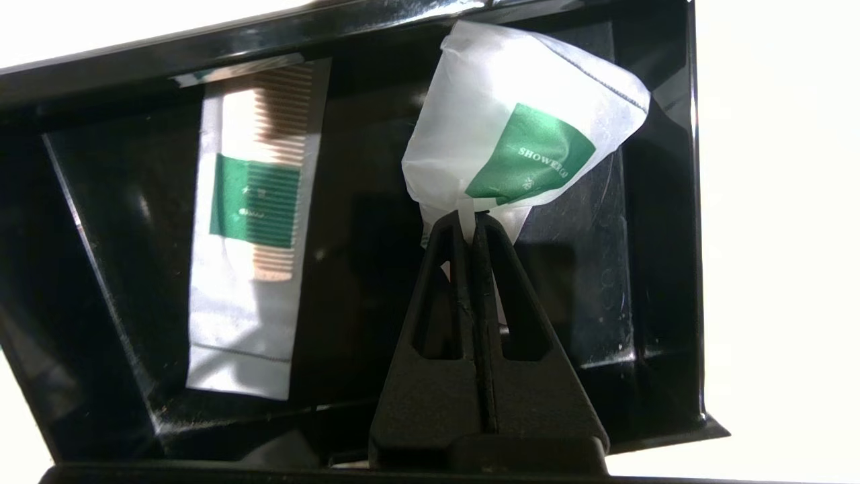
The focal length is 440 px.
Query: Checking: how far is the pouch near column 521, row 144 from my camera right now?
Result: 108 mm.
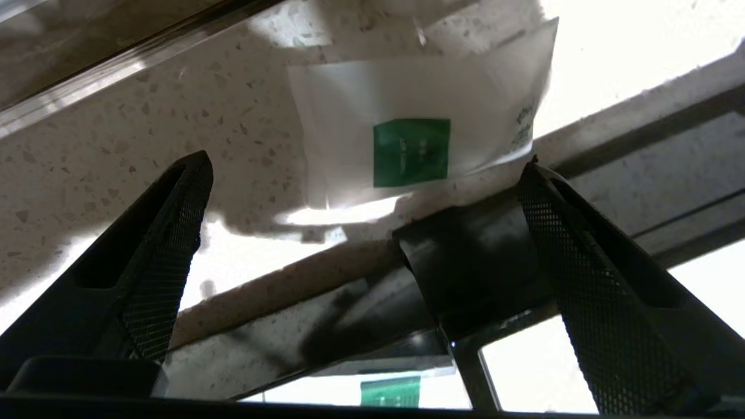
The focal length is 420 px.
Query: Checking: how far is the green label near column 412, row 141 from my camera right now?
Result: 146 mm.
